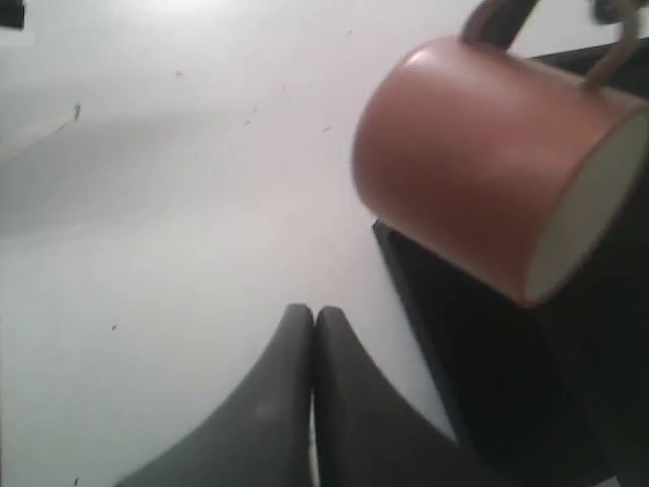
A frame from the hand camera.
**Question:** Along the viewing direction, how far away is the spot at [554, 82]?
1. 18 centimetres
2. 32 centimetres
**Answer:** 1

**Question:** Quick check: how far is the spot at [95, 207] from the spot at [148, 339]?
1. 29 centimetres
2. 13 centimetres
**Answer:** 2

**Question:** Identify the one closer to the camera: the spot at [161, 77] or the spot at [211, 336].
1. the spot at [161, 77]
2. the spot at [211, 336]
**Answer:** 2

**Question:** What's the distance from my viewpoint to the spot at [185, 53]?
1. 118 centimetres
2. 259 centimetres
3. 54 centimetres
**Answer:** 3

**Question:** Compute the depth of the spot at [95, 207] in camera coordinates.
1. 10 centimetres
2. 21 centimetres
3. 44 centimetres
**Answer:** 3

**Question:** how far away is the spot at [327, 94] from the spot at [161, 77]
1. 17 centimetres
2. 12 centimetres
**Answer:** 1

